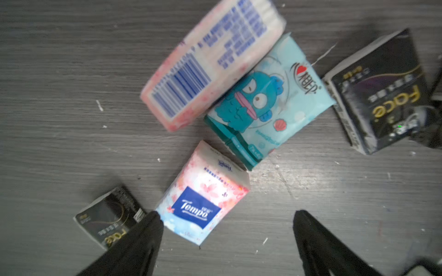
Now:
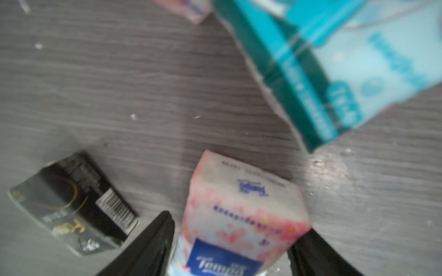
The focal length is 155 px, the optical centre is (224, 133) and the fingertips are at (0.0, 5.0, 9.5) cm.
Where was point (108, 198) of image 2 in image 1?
[140, 214]
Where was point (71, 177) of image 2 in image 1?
[119, 201]
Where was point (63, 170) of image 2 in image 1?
[115, 197]
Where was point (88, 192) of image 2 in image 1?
[129, 211]
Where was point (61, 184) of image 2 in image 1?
[115, 206]
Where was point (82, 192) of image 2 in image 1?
[126, 210]
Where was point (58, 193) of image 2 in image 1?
[114, 212]
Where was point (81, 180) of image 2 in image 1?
[125, 203]
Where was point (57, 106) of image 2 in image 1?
[110, 158]
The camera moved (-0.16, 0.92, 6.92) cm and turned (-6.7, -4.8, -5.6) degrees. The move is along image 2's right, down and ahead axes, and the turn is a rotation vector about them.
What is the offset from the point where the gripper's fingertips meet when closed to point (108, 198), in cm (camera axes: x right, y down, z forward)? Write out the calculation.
In image 1: (140, 214)
Lens distortion: small
Without the rotation = (140, 214) rotated by (6.7, 4.8, 5.6) degrees = (154, 182)
Parallax in x = 154 - 108 = 46 px
Pixels from centre = 154 - 224 = -70 px
Depth = (focal length * move right - pixels from centre * move ahead) / parallax = (155 * (-0.16) - (-70) * 6.92) / 46 = (-24.8 - (-484.4)) / 46 = 459.6 / 46 = 10.0 cm
Right of the camera ≈ -7.5 cm
Down from the camera ≈ 4.0 cm
Offset = (right, down, depth) - fingertips = (-7.5, 4.0, 10.0) - (0.0, 5.0, 9.5) = (-7.5, -1.0, 0.5) cm
Would closing now pinch that exact spot? no
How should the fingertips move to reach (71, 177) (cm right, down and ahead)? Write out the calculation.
In image 1: (119, 201)
Lens distortion: small
Without the rotation = (119, 201) rotated by (6.7, 4.8, 5.6) degrees = (136, 169)
Parallax in x = 136 - 71 = 65 px
Pixels from centre = 136 - 224 = -88 px
Depth = (focal length * move right - pixels from centre * move ahead) / parallax = (155 * (-0.16) - (-88) * 6.92) / 65 = (-24.8 - (-608.96)) / 65 = 584.16 / 65 = 9.0 cm
Right of the camera ≈ -8.9 cm
Down from the camera ≈ 2.4 cm
Offset = (right, down, depth) - fingertips = (-8.9, 2.4, 9.0) - (0.0, 5.0, 9.5) = (-8.9, -2.6, -0.5) cm
Would closing now pinch that exact spot? no
